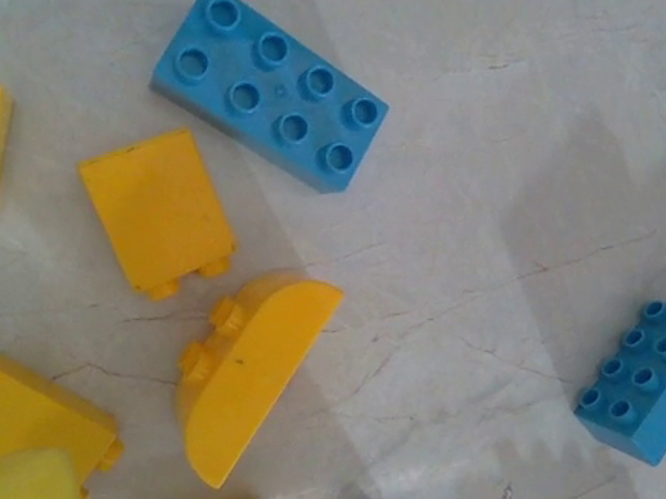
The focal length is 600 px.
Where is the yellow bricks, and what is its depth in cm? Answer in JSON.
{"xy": [159, 210], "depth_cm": 16.6}
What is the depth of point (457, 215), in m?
0.22
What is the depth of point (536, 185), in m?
0.23
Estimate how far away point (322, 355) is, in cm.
20.4
